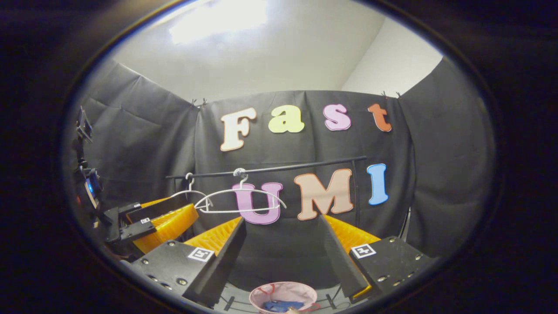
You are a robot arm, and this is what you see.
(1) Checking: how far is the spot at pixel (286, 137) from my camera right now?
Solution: 86.0 cm
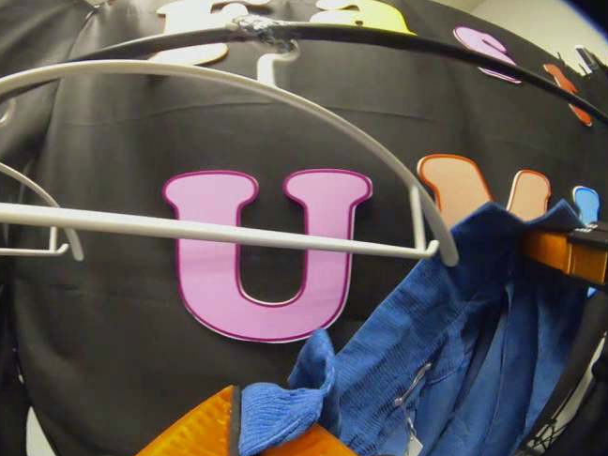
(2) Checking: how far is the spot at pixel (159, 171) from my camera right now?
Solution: 41.1 cm
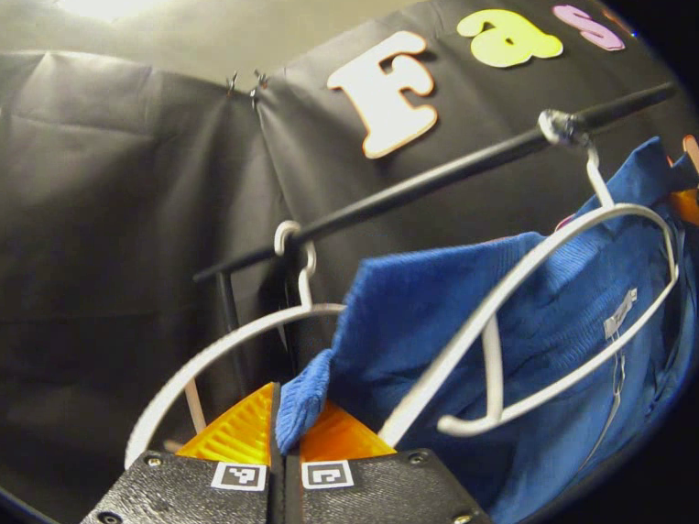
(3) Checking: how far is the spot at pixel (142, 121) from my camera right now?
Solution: 42.5 cm
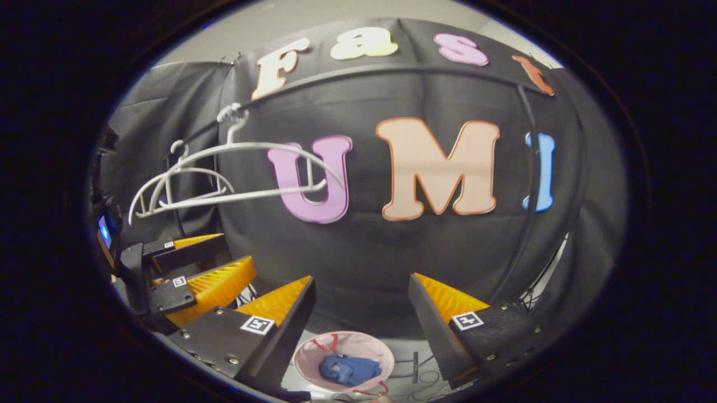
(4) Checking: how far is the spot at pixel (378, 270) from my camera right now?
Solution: 55.3 cm
